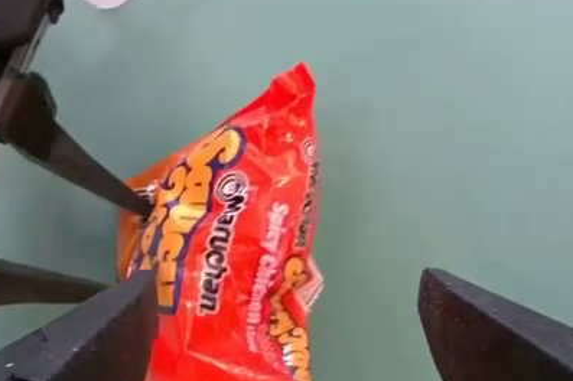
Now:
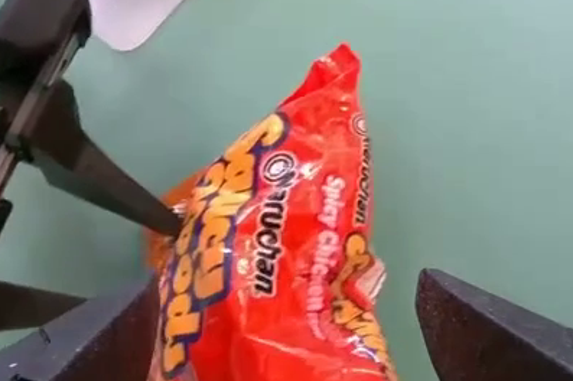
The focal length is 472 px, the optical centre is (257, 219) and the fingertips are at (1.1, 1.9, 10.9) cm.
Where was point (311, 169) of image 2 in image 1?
[259, 194]
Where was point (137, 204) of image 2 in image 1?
[108, 190]
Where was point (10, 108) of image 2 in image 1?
out of view
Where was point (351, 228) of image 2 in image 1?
[290, 252]
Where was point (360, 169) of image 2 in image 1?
[304, 195]
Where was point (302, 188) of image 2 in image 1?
[249, 213]
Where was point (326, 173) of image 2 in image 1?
[273, 200]
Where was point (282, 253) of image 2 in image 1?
[227, 272]
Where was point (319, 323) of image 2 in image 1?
[255, 336]
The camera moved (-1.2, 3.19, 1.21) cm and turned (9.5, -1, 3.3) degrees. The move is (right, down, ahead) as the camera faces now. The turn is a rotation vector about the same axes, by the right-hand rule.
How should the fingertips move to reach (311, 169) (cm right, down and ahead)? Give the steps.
In image 1: (259, 194)
Lens distortion: small
Corrected for the turn = (259, 194) rotated by (-9.5, 1, -3.3) degrees = (268, 272)
Shift in y = 272 − 169 = 103 px
Pixels from centre = 272 − 219 = 53 px
Depth = (focal length × move down − pixels from centre × move ahead) ÷ shift = (472 × 3.19 − 53 × 1.21) ÷ 103 = (1505.68 − 64.13) ÷ 103 = 1441.55 ÷ 103 = 14.0 cm
Right of the camera = (x − centre x) × depth ÷ focal length = (311 − 257) × 14.0 ÷ 472 = 1.6 cm
Down from the camera = (y − centre y) × depth ÷ focal length = (169 − 219) × 14.0 ÷ 472 = -1.5 cm
From the fingertips = (right, down, depth) − fingertips = (1.6, -1.5, 14.0) − (1.1, 1.9, 10.9) = (0.5, -3.4, 3.1) cm
Between the fingers? no
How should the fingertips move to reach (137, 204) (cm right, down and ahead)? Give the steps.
In image 1: (108, 190)
Lens distortion: small
Corrected for the turn = (108, 190) rotated by (-9.5, 1, -3.3) degrees = (117, 277)
Shift in y = 277 − 204 = 73 px
Pixels from centre = 277 − 219 = 58 px
Depth = (focal length × move down − pixels from centre × move ahead) ÷ shift = (472 × 3.19 − 58 × 1.21) ÷ 73 = (1505.68 − 70.18) ÷ 73 = 1435.5 ÷ 73 = 19.7 cm
Right of the camera = (x − centre x) × depth ÷ focal length = (137 − 257) × 19.7 ÷ 472 = -5.0 cm
Down from the camera = (y − centre y) × depth ÷ focal length = (204 − 219) × 19.7 ÷ 472 = -0.6 cm
From the fingertips = (right, down, depth) − fingertips = (-5.0, -0.6, 19.7) − (1.1, 1.9, 10.9) = (-6.1, -2.5, 8.8) cm
Between the fingers? no
